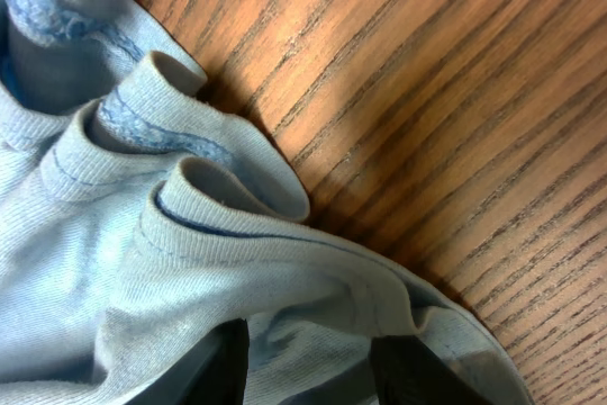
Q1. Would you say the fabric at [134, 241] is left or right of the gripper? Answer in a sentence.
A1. The fabric at [134, 241] is positioned to the gripper's left.

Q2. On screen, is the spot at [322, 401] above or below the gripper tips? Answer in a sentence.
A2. The spot at [322, 401] appears below the gripper tips in the photo.

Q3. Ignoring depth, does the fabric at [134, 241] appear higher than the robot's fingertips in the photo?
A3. Yes.

